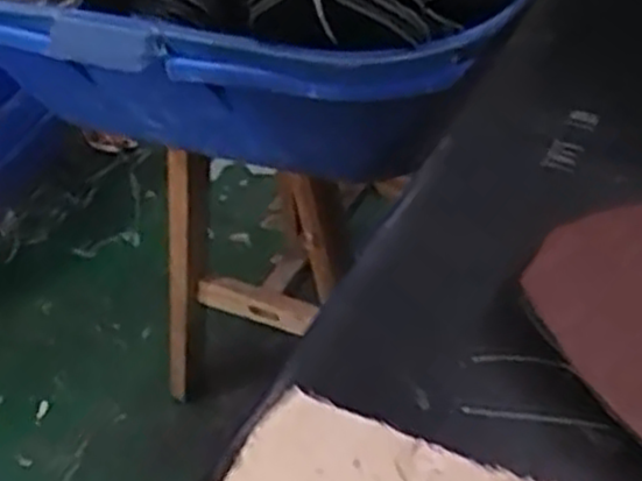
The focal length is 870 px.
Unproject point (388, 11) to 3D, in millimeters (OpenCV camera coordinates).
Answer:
(38, -130, 496)

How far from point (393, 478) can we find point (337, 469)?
0.051ft

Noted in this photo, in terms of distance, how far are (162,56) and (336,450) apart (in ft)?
1.21

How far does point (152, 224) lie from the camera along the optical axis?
5.139 feet

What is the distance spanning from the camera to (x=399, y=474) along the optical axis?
0.801ft

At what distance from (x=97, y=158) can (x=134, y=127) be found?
39.78 inches

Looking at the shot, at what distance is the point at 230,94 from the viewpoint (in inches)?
22.47

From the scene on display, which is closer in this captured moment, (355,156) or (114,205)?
(355,156)

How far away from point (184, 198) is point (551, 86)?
0.61 m

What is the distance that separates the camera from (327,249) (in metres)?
0.90

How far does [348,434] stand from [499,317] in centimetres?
8.5

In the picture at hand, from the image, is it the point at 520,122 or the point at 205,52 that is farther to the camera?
the point at 205,52

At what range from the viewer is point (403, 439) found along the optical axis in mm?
253

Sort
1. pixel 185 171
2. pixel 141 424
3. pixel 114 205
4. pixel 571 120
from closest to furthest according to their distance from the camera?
pixel 571 120 < pixel 185 171 < pixel 141 424 < pixel 114 205

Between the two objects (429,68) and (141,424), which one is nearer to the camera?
(429,68)

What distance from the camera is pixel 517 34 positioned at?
17.57 inches

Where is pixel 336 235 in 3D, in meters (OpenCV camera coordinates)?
(0.015, -0.005, 0.888)

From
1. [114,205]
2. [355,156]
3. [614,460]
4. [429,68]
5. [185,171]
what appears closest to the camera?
[614,460]

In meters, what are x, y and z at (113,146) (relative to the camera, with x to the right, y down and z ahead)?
(-0.402, -0.183, 1.664)

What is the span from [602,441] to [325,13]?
0.31 metres

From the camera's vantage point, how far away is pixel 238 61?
1.761 feet

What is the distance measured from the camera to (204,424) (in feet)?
3.96

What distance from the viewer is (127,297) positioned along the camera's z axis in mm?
1380
